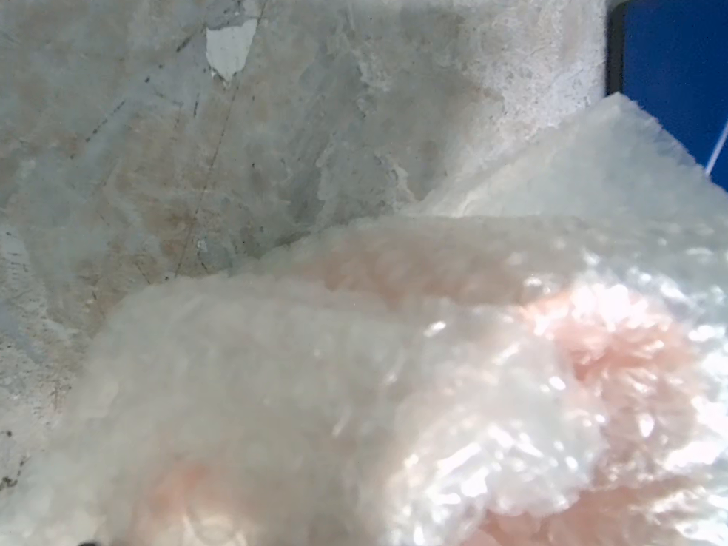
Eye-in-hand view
Q: Find the depth of the spot at pixel x=184, y=94. Answer in millimetres. Just the number.
A: 145
Q: Find the distance between the spot at pixel x=276, y=137 and the camera. Answer in millimetres. Just the number.
A: 166
Q: Depth difference? the spot at pixel x=295, y=197 vs. the spot at pixel x=127, y=170. Answer in millimetres. Just the number.
A: 36
Q: Distance of the spot at pixel x=229, y=95 from camera < 260 mm?
A: Yes
Q: Measure how far the spot at pixel x=295, y=197 and the spot at pixel x=276, y=137 are from each other. Answer in millimetres. Just the number.
A: 20
Q: Range to the spot at pixel x=186, y=189 in millimetres? Just the number.
A: 149
Q: What's the depth of the spot at pixel x=224, y=226 in this frame in millimetres? Just the number.
A: 158
